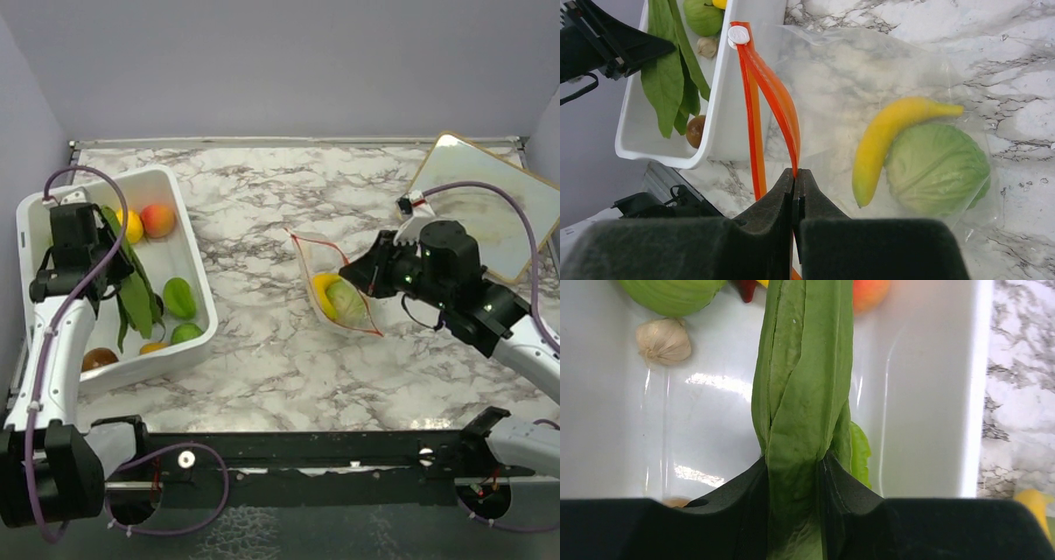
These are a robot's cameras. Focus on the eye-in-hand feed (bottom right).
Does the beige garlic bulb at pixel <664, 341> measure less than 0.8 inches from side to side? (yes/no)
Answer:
No
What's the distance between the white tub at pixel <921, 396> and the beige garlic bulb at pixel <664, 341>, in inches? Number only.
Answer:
9.5
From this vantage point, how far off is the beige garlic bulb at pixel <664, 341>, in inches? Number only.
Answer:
9.0
